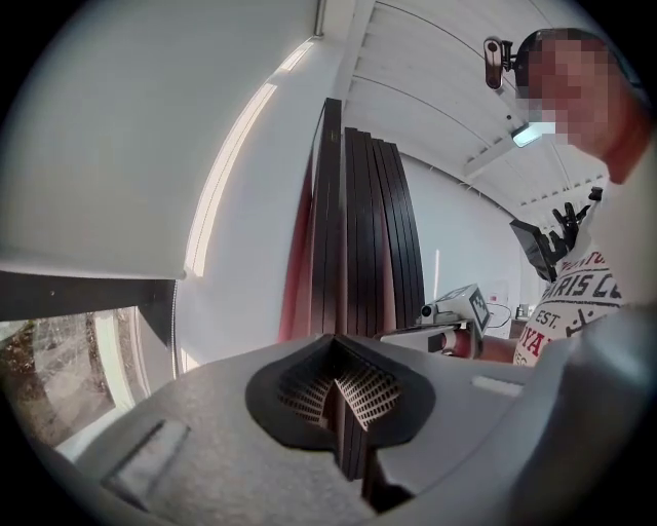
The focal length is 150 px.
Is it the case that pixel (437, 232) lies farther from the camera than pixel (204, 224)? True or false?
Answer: True.
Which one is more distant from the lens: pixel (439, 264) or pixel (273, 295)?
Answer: Pixel (439, 264).
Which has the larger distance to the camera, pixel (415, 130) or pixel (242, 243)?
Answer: Pixel (415, 130).
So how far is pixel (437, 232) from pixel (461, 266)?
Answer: 0.54 m.
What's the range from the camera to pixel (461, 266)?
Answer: 1.57 m.
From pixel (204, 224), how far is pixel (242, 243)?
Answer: 0.11 m.
